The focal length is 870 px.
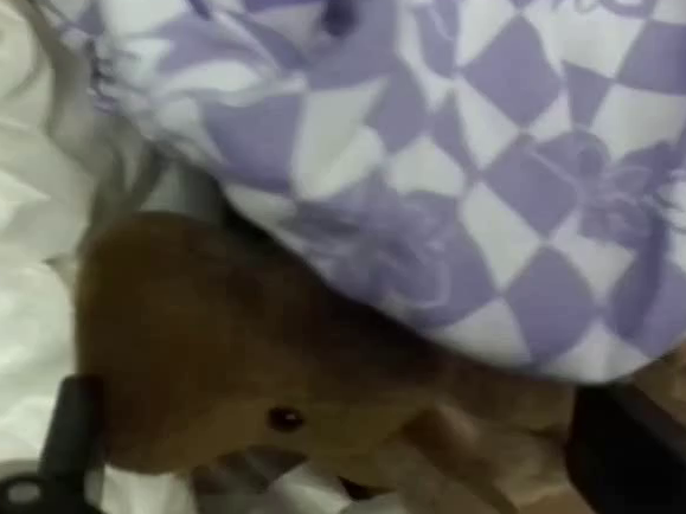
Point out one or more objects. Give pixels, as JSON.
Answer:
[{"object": "cloth", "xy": [473, 148]}, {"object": "moose", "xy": [200, 339]}]

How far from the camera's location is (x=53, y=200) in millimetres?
187

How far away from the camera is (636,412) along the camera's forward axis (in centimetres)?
14.6

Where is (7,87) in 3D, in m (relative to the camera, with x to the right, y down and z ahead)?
(-0.071, -0.037, 0.179)

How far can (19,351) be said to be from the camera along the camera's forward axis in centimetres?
18.9

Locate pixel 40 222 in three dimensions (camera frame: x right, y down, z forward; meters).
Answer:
(-0.067, -0.008, 0.187)

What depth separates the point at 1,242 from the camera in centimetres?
18.7

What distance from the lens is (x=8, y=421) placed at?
185 mm

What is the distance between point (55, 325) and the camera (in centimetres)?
19.2

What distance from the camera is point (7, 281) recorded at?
0.189 metres

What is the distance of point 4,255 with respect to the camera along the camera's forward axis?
0.188 metres
